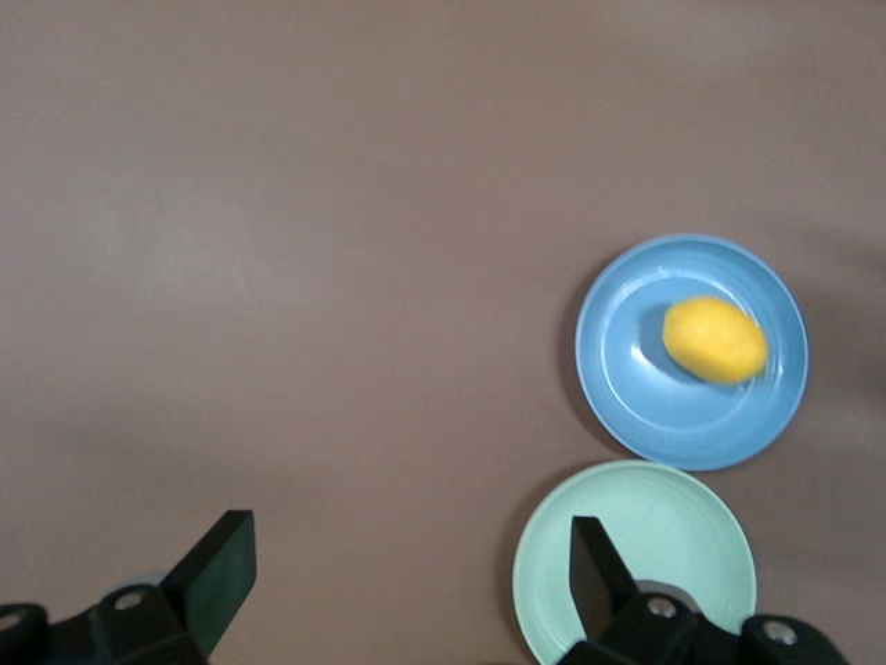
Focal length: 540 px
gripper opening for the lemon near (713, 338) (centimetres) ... 8
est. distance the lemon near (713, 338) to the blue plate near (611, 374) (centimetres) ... 9
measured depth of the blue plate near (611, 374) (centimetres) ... 46
